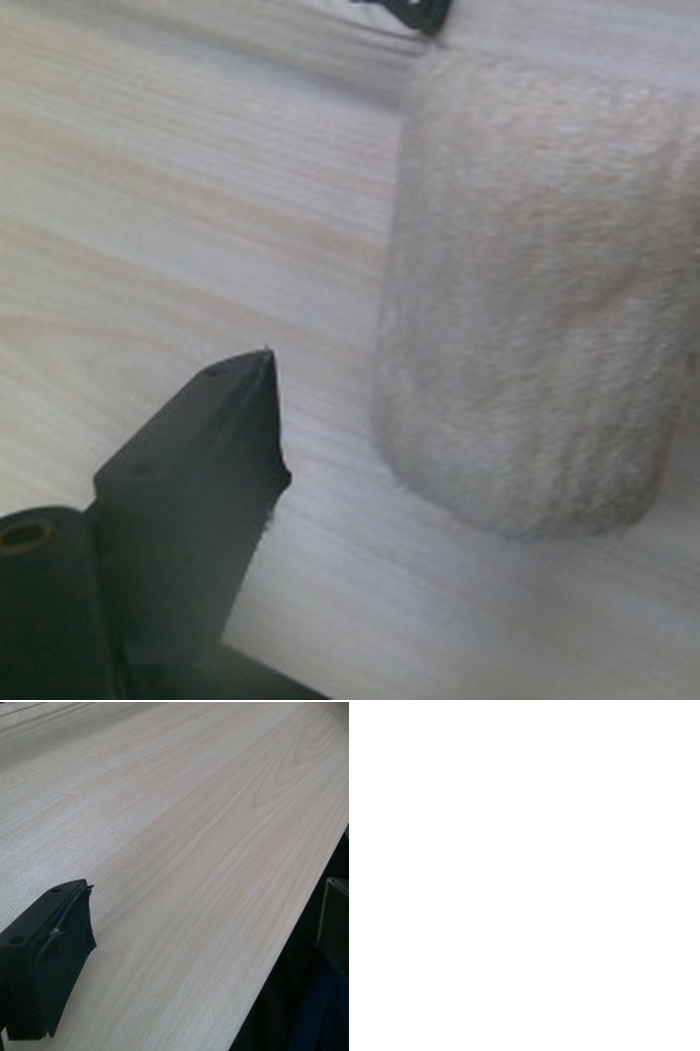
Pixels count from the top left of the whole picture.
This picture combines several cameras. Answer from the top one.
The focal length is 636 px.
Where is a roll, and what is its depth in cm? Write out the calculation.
Location: (570, 307)
Edges: (517, 539), (608, 81)
Size in pixels = sqrt((608 - 517)**2 + (539 - 81)**2) = 467 px
Actual size ~ 7.7 cm
Distance = focal length * actual size / size in pixels = 636 * 7.7 / 467 = 10.5 cm
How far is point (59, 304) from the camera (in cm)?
19.8
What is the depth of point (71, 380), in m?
0.202
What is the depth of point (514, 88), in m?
0.092
